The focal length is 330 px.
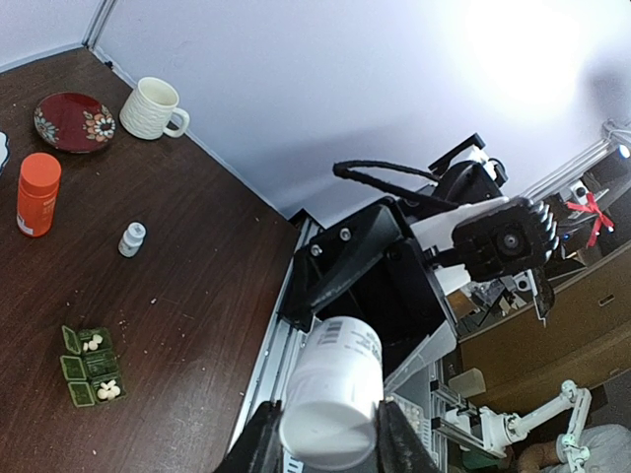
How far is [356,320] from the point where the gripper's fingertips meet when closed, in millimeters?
46

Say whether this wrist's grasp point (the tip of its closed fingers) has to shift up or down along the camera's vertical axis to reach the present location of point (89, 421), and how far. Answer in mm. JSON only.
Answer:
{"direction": "down", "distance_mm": 144}

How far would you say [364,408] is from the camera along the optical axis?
0.08 metres

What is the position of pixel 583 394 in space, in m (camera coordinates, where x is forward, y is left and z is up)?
(0.651, -0.700, -0.401)

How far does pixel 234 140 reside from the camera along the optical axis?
720mm

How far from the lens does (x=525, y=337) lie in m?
2.45

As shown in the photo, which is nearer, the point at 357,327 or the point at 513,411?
the point at 357,327

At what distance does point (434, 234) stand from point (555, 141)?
0.64 m

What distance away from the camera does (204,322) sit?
46.6cm

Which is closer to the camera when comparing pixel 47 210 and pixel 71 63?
pixel 47 210

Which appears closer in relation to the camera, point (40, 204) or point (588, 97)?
point (40, 204)

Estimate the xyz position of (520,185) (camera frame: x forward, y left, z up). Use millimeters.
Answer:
(671, -452, 141)

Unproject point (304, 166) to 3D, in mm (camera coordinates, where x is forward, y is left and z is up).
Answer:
(736, 46, 182)

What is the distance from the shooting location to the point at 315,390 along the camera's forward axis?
0.281 ft

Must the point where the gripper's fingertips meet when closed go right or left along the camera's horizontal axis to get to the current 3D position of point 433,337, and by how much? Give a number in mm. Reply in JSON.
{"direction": "right", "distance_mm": 58}

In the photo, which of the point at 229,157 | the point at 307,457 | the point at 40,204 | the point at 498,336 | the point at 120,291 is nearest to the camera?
the point at 307,457

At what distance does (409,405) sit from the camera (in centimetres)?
68.0

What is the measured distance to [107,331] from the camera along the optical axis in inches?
13.10

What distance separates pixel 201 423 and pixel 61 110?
560 millimetres

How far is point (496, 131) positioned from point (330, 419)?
0.71 m

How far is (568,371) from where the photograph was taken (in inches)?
77.23

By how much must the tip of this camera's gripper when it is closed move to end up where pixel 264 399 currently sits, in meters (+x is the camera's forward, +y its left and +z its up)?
(0.371, 0.092, -0.179)

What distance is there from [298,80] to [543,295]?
0.69 meters

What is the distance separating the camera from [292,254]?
704 millimetres

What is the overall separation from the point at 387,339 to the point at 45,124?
594 millimetres

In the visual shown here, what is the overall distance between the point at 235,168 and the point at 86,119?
371mm

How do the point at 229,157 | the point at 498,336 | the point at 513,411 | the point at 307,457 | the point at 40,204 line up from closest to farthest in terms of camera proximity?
the point at 307,457, the point at 40,204, the point at 229,157, the point at 513,411, the point at 498,336
